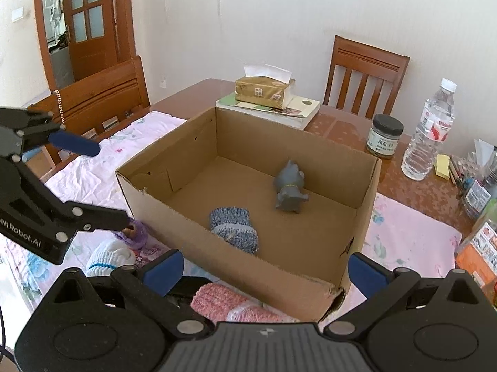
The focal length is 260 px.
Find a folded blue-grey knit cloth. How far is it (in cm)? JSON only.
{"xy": [234, 230], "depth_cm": 30.7}
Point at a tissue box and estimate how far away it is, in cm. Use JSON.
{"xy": [265, 90], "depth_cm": 57.9}
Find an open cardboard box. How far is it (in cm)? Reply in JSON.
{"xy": [241, 267], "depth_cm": 23.8}
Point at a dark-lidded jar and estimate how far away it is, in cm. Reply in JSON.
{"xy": [384, 135], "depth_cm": 48.6}
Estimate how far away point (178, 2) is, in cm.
131.4
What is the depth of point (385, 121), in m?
0.488
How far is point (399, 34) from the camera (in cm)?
92.9
